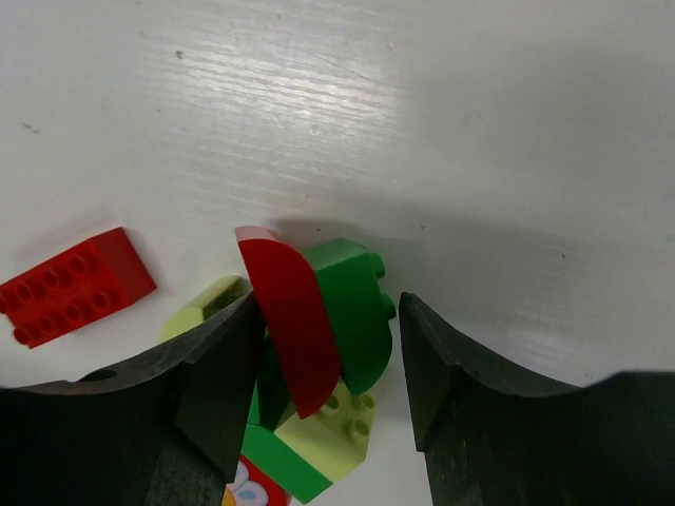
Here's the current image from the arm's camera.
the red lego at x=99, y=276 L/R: Left
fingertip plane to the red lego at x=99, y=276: 1.6 cm
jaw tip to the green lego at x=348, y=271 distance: 2.0 cm
